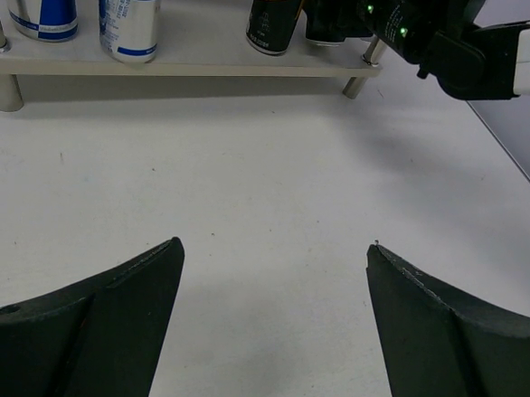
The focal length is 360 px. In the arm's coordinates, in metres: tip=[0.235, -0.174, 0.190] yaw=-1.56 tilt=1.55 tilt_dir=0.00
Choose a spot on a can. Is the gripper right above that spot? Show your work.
Can: pixel (276, 9)
Going straight down, the gripper lands at: (196, 361)
Error right in the image ≈ 0.006 m
Error up in the image ≈ 0.343 m
Image right, in the arm's axes = (cos(yaw), sin(yaw)) = (cos(-1.56), sin(-1.56)) = (0.011, -1.000)
Image up, in the arm's axes = (-sin(yaw), cos(yaw)) = (1.000, 0.011)
Move = error right × image right + error up × image up = 0.006 × (0.011, -1.000) + 0.343 × (1.000, 0.011) = (0.343, -0.002) m
New position = tip + move = (0.235, -0.174) + (0.343, -0.002) = (0.578, -0.176) m
Length of the move = √(0.343² + (-0.002)²) = 0.343 m
Lined up (within 0.02 m)? 0.343 ≥ 0.02, so no
